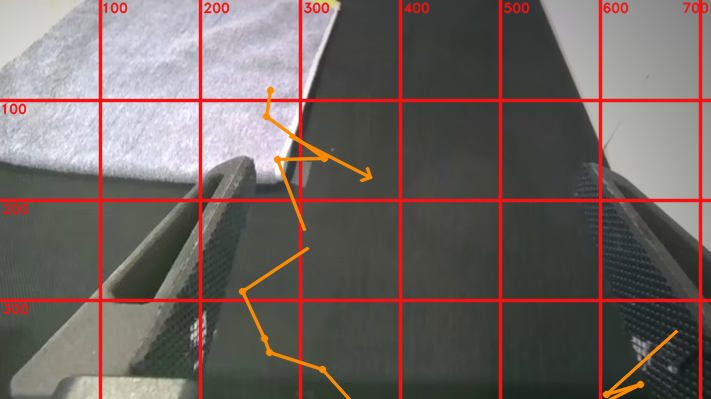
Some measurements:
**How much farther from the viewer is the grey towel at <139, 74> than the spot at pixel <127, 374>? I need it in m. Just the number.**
0.411

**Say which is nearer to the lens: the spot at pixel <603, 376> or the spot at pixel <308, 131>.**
spot at pixel <603, 376>

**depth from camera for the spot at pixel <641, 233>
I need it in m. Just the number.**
0.093

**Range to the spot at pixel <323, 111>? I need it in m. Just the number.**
0.455

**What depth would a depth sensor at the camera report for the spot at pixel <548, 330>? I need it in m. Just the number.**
0.305

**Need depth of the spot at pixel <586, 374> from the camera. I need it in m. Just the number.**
0.286

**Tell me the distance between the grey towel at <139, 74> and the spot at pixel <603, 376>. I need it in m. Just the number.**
0.511

